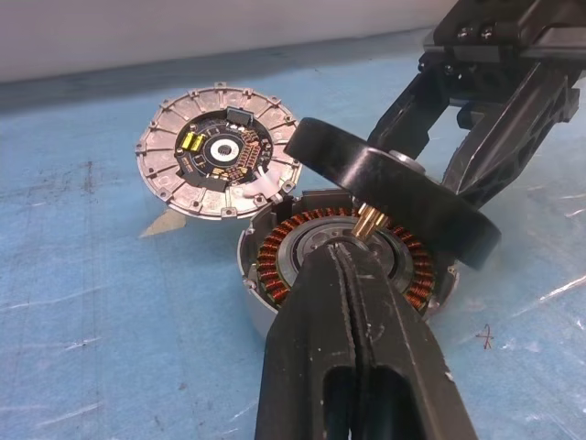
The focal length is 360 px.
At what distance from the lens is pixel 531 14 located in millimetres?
126

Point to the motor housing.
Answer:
[265,303]

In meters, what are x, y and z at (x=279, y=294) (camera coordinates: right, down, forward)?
(-0.005, 0.029, 0.144)

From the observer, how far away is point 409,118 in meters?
0.176

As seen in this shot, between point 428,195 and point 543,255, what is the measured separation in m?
0.136

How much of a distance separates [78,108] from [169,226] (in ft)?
0.890

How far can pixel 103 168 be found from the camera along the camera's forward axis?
291 mm

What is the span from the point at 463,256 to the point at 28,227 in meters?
0.254

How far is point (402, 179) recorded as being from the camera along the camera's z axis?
4.02 inches

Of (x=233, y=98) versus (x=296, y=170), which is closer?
(x=296, y=170)

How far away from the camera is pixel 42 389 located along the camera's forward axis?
0.472 feet

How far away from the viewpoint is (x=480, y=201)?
0.127 meters

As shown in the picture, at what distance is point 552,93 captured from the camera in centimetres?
12.1

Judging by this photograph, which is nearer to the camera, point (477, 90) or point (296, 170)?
point (477, 90)

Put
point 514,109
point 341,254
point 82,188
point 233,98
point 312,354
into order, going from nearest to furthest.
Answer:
point 312,354 < point 341,254 < point 514,109 < point 233,98 < point 82,188

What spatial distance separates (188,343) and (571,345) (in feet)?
0.540

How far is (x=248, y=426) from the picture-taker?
5.15 inches

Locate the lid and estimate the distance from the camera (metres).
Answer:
(218,151), 0.204 metres

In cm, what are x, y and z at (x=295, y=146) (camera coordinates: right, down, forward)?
(0.1, -2.6, 12.5)
